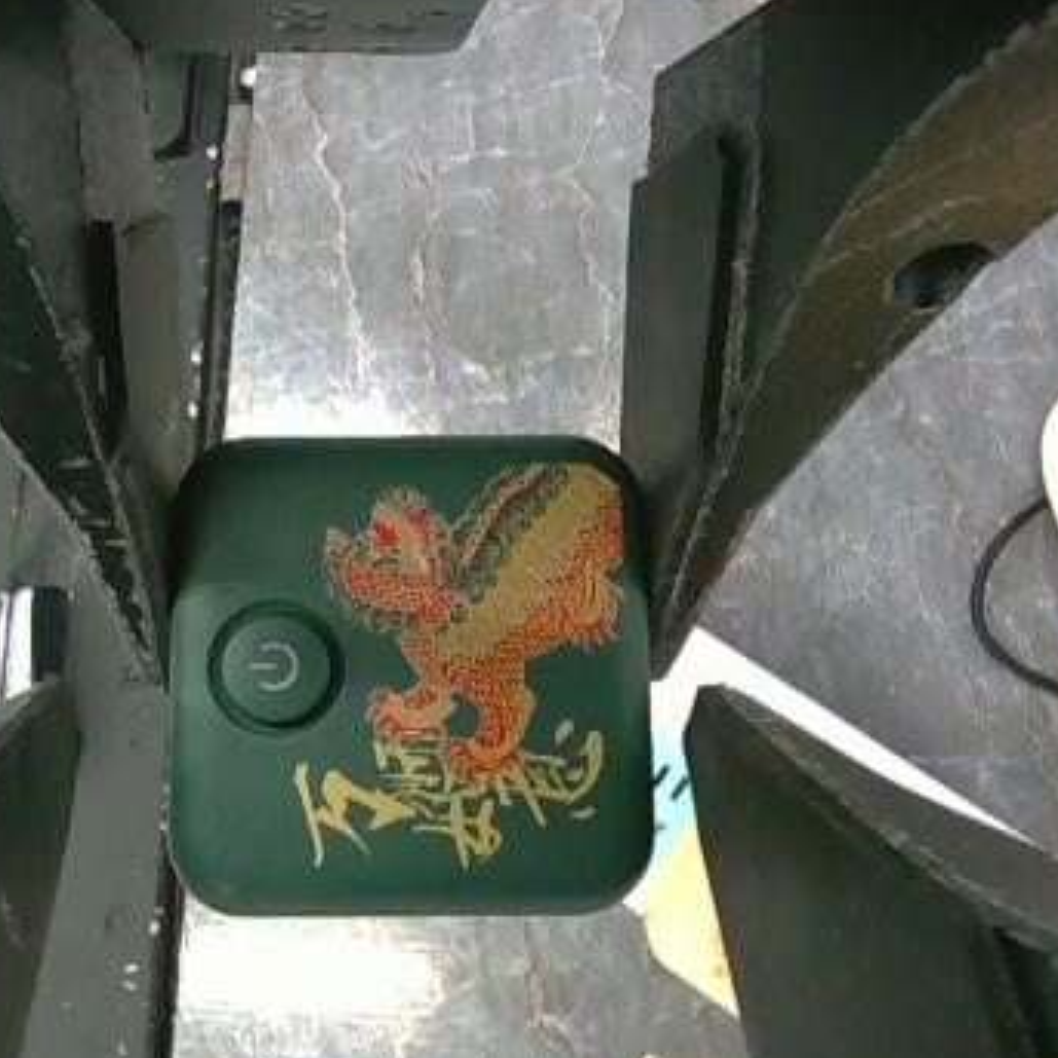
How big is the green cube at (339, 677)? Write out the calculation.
Real span ≈ 5.6 cm
Edge pixels: (171, 677), (649, 677)
Apparent span = 649 - 171 = 478 px
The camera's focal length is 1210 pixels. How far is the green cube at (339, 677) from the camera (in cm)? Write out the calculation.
Distance = focal length * real span / apparent span = 1210 * 5.6 / 478 = 14.2 cm
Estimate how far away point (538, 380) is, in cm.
40.0
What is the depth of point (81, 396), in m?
0.111
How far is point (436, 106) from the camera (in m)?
0.421
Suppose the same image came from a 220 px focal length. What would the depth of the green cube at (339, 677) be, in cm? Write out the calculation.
Distance = focal length * real span / apparent span = 220 * 5.6 / 478 = 2.6 cm
